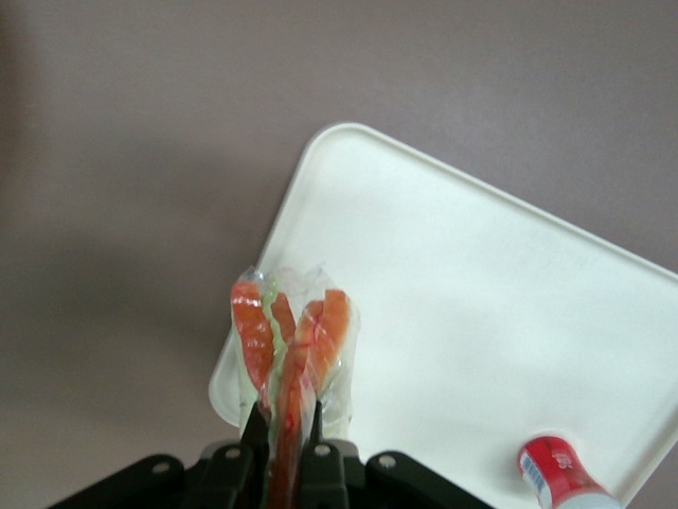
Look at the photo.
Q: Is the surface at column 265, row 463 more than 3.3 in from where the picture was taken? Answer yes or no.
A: Yes.
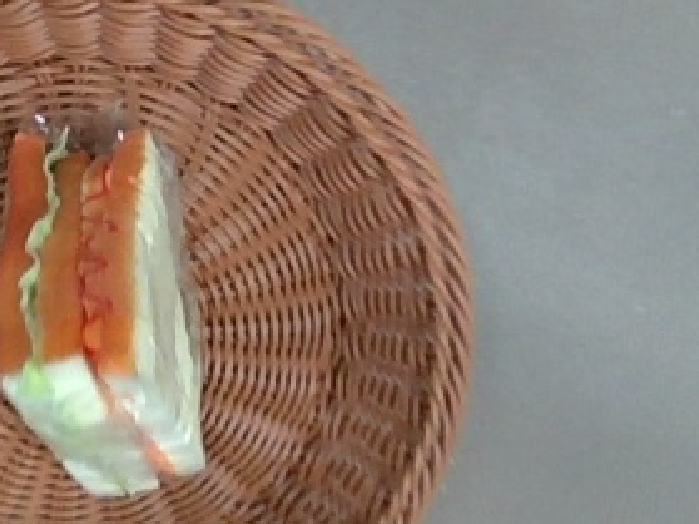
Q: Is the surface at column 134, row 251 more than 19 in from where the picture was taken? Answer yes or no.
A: No.
